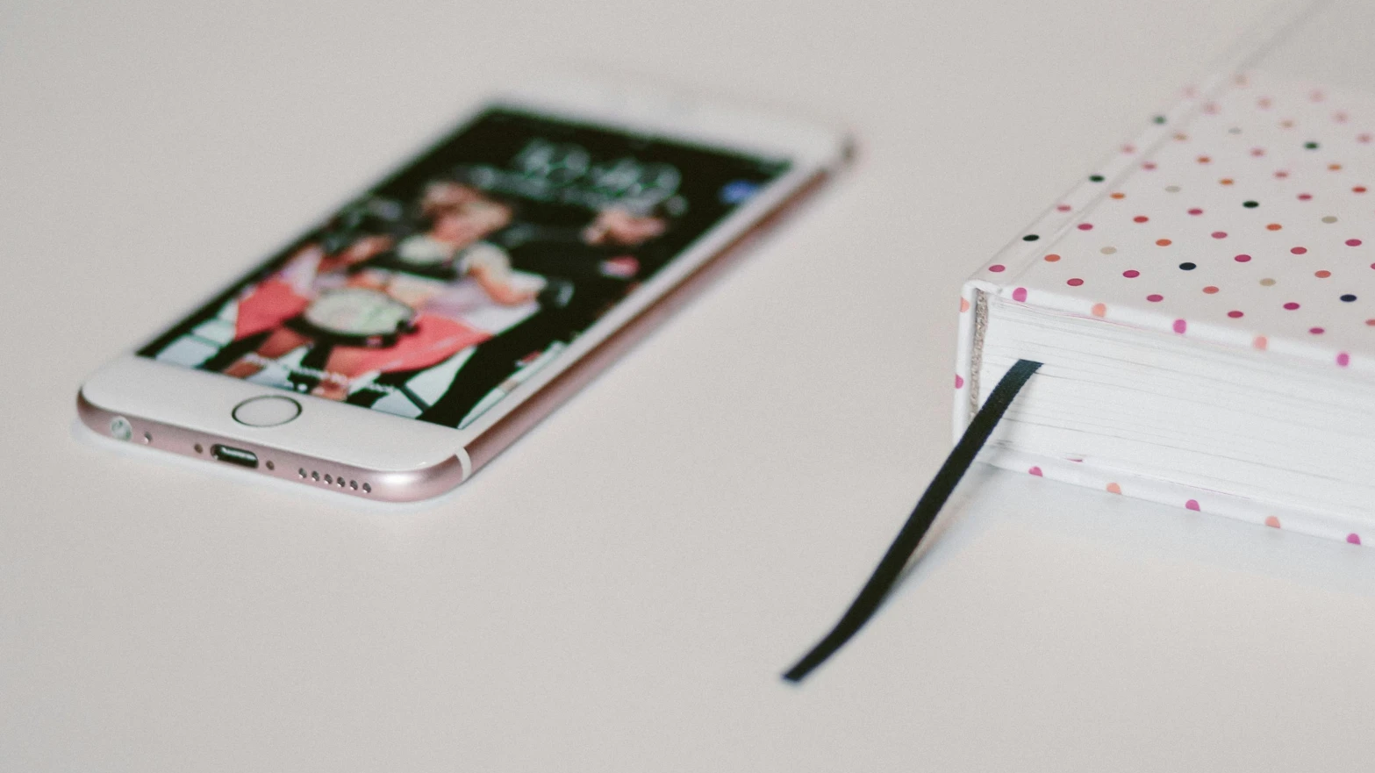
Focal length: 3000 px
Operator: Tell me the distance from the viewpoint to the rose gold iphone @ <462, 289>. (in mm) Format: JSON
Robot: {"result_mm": 498}
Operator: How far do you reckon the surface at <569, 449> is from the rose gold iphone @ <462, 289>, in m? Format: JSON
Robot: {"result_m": 0.04}
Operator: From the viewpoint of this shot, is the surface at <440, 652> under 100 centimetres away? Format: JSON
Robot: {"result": true}
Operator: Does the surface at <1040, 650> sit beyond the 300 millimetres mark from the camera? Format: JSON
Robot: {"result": true}
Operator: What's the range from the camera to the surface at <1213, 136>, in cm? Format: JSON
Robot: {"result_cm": 49}
